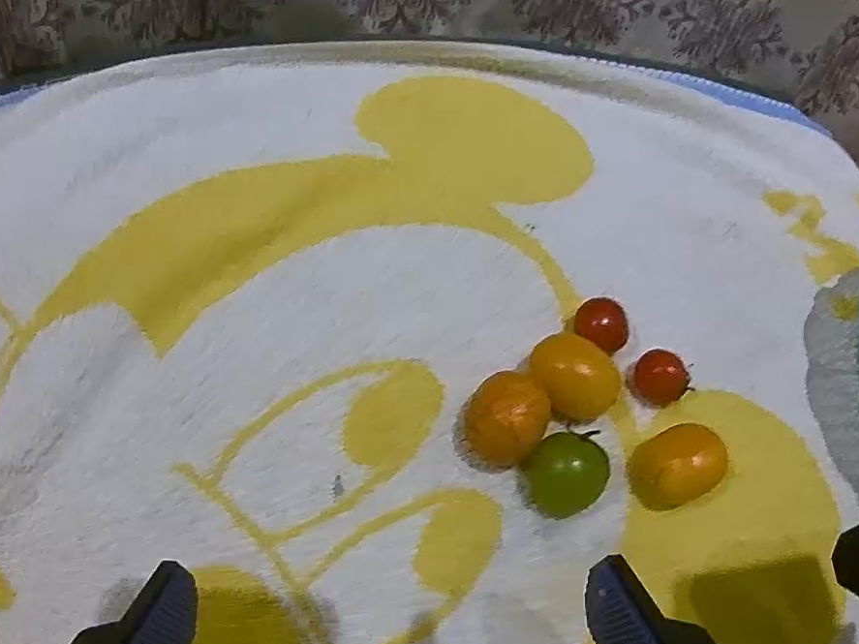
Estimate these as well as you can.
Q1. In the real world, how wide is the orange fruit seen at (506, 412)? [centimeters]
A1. My estimate is 3.9 centimeters.

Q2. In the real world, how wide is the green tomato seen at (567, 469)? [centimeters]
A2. My estimate is 3.6 centimeters.

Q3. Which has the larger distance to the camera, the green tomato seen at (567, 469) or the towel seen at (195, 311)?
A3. The towel sits farther back.

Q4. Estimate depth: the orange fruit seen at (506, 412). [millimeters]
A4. Maybe 232 millimeters.

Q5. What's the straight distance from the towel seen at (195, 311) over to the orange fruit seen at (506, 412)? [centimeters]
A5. That's roughly 15.3 centimeters.

